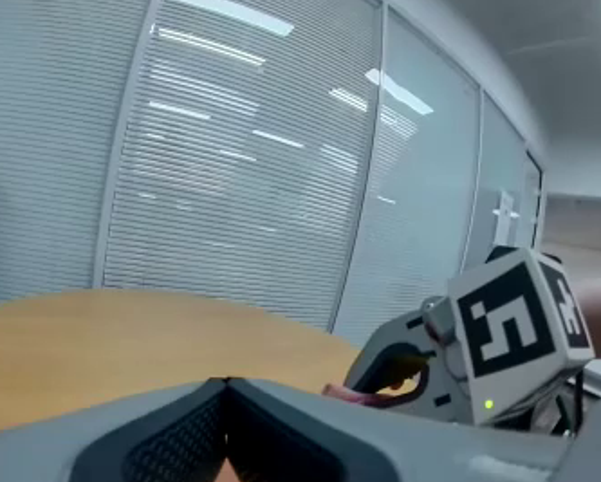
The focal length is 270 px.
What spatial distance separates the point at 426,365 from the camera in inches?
8.14

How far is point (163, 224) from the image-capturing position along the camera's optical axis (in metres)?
0.914

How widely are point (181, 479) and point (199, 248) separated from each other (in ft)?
3.287

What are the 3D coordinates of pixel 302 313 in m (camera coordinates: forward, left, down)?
(1.300, -0.015, 0.346)

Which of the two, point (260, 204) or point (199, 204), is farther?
point (260, 204)

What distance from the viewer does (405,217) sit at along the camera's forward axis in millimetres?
1589

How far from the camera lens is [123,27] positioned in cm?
73.8

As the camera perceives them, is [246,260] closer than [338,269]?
Yes

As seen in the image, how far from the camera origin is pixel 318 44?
1.168 m

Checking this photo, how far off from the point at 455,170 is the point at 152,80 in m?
1.914

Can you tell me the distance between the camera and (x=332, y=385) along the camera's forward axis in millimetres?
230

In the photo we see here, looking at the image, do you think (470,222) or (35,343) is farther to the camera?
(470,222)

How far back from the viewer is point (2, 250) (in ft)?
2.018

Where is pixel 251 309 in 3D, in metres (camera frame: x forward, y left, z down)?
(0.913, 0.163, 0.238)

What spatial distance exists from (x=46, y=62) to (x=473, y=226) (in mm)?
2736

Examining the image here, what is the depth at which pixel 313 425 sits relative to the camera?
6.8 centimetres

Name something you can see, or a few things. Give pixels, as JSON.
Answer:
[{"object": "curved window blinds", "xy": [255, 150]}]

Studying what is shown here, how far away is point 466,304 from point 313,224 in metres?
1.099
